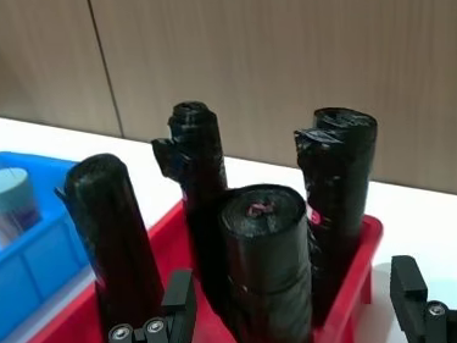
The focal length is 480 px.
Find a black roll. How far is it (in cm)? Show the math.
Pixel: (263, 220)
Edge pixels: (230, 284), (310, 280)
Size in the image = sqrt((310 - 230)^2 + (284 - 280)^2) = 80 px
Real size: about 4.2 cm
Distance = focal length * real size / size in the image = 480 * 4.2 / 80 = 25.2 cm
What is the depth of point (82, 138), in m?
0.723
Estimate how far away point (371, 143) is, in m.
0.320
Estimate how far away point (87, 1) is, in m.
0.631
